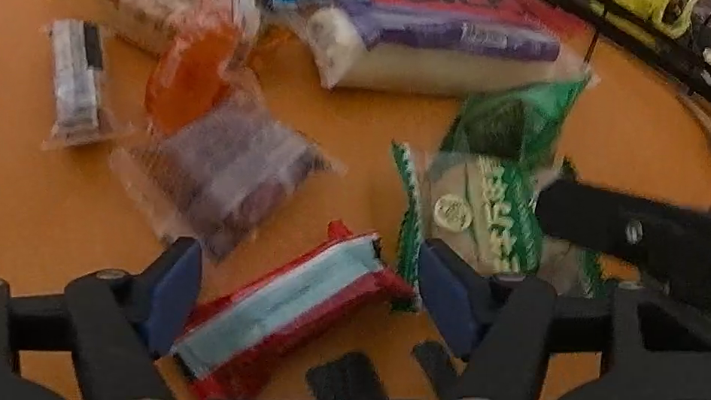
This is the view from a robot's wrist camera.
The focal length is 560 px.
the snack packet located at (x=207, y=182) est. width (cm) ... 5.3
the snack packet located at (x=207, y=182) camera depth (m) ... 0.167
